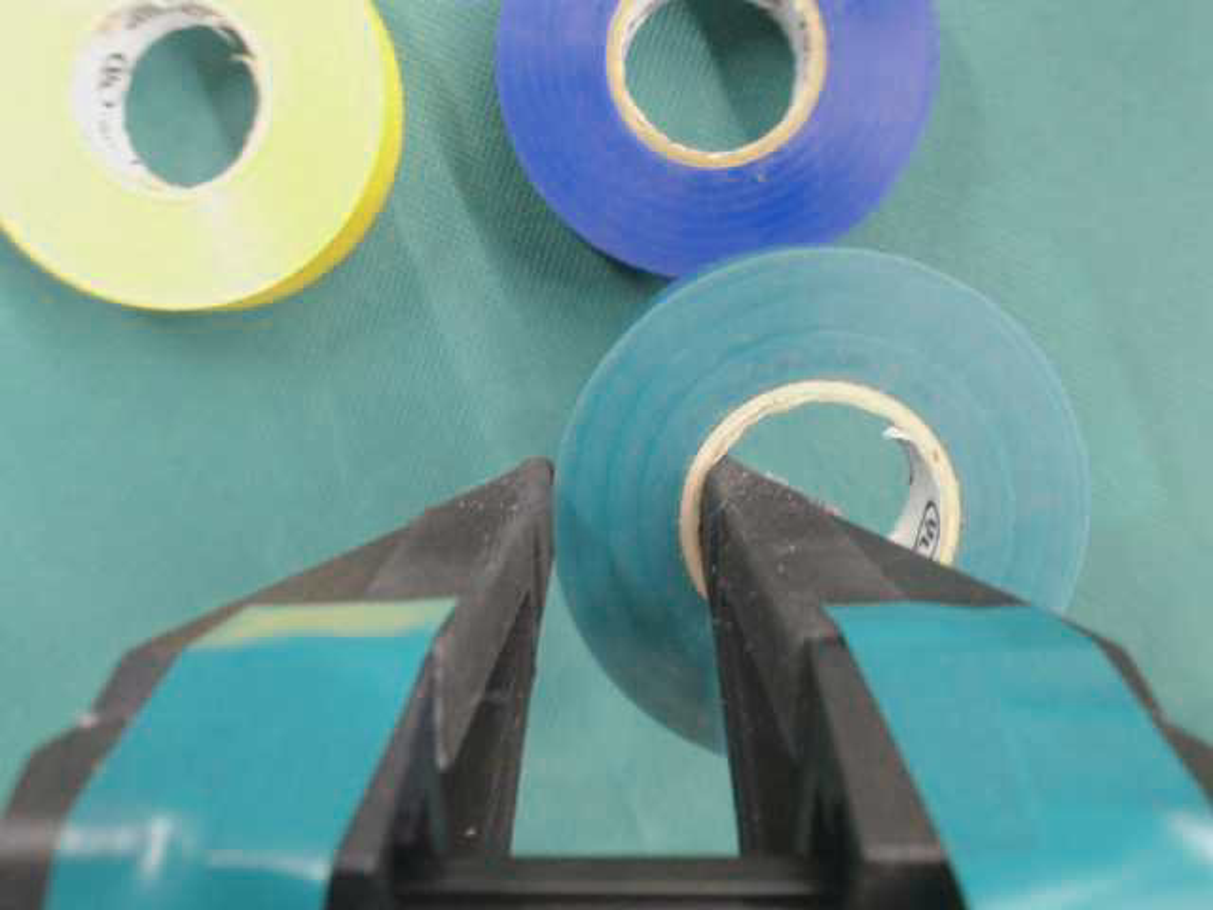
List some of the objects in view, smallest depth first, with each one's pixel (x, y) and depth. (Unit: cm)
blue tape roll: [734, 334], 15.1 cm
blue tape roll: [863, 93], 20.7 cm
yellow tape roll: [319, 163], 20.9 cm

